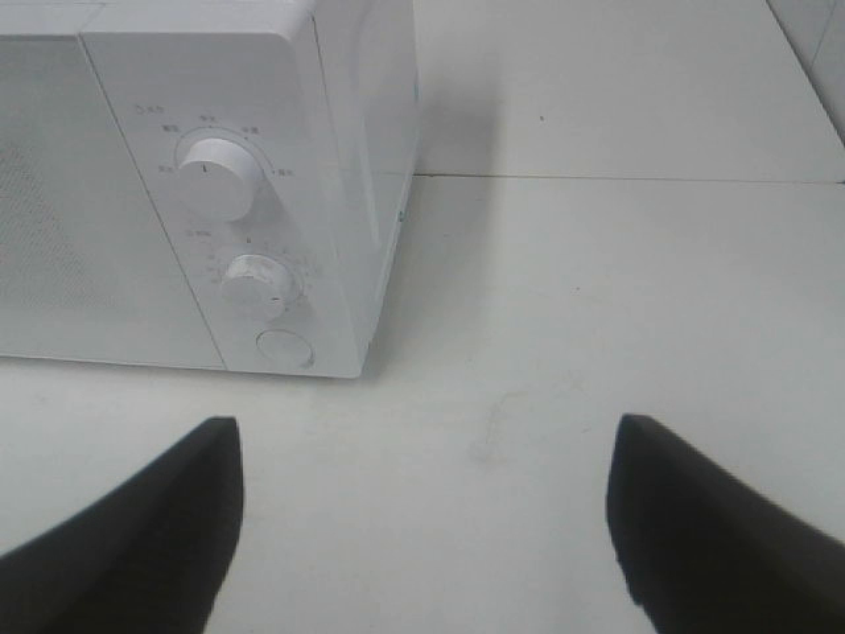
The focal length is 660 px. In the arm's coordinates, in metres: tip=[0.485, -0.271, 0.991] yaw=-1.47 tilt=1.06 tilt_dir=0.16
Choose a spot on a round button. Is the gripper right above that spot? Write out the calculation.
Round button: pixel (221, 177)
Spot straight below the gripper: below the image
Offset right in the image ≈ -0.099 m
Offset up in the image ≈ 0.186 m
Image right, in the arm's axes = (cos(yaw), sin(yaw)) = (cos(-1.47), sin(-1.47)) = (0.101, -0.995)
Image up, in the arm's axes = (-sin(yaw), cos(yaw)) = (0.995, 0.101)
Move = offset right * image right + offset up * image up = -0.099 * (0.101, -0.995) + 0.186 * (0.995, 0.101) = (0.175, 0.117) m
New position = tip + move = (0.485, -0.271) + (0.175, 0.117) = (0.660, -0.154) m
Length of the move = sqrt(0.175^2 + 0.117^2) = 0.211 m
Lined up (within 0.02 m)? 0.211 >= 0.02, so no
